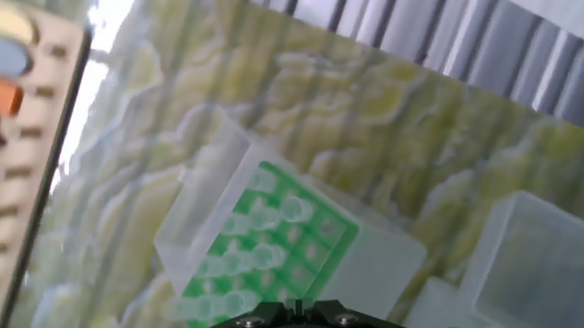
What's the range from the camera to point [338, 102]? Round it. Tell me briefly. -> It's about 43 cm away.
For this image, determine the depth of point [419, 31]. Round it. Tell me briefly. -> 42 cm.
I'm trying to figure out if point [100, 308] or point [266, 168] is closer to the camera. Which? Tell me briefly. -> Closer: point [266, 168]
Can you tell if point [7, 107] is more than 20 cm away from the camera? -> Yes.
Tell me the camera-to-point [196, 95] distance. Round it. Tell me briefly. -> Close to 44 cm.
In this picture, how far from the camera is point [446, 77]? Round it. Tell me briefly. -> 42 cm.
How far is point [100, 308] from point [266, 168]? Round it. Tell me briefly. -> Best guess: 25 cm.
